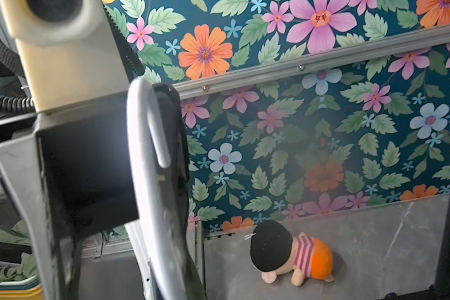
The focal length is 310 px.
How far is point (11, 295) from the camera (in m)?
0.752
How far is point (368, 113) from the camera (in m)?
0.754
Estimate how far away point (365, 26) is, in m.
0.654
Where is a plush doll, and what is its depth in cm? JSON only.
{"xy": [280, 254], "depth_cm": 68.1}
